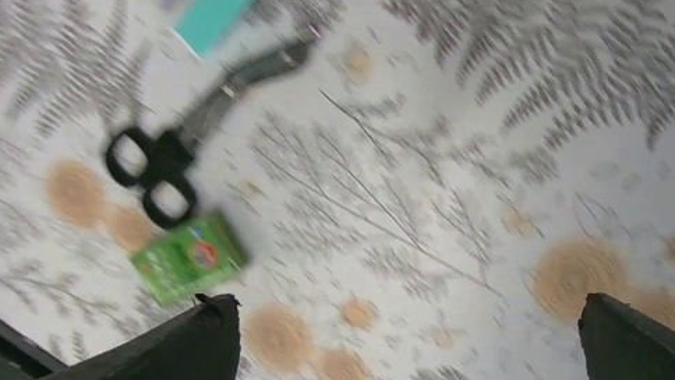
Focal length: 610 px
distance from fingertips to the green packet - 21 centimeters
